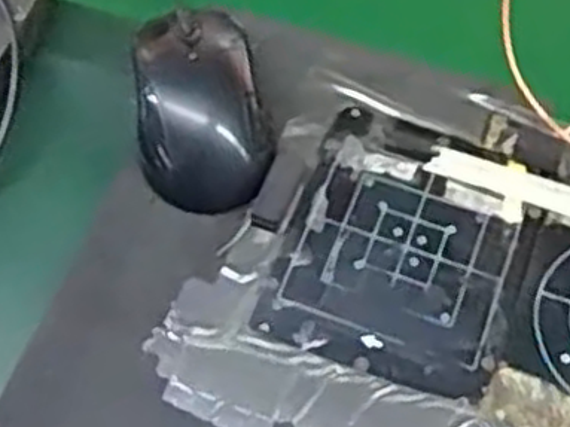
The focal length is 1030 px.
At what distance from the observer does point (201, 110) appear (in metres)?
0.490

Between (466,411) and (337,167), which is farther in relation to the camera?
(337,167)

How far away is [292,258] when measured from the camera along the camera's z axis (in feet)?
1.523

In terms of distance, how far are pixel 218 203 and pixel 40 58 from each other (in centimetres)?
14.3

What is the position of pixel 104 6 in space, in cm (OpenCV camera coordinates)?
(-10.2, -11.7, 58.1)

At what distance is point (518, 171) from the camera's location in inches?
19.24

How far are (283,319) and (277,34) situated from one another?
0.155m

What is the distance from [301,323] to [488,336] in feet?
0.266

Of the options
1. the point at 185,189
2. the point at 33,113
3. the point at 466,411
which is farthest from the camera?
the point at 33,113

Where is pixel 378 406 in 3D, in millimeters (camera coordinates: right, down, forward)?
(39, 81, 433)

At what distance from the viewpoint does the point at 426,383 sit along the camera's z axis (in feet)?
1.439

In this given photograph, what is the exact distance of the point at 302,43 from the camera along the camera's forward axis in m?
0.521

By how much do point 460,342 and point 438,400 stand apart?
0.029m

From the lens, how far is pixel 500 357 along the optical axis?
17.53 inches

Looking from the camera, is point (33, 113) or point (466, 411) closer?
point (466, 411)

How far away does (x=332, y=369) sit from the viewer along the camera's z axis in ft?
1.448

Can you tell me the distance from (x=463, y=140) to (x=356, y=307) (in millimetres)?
102

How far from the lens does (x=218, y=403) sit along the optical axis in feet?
1.418

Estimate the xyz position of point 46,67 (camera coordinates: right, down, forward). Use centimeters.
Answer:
(-12.6, -7.7, 54.3)

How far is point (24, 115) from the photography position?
0.527 meters

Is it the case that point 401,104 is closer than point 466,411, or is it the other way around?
point 466,411

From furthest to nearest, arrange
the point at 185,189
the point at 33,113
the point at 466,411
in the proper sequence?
the point at 33,113 → the point at 185,189 → the point at 466,411
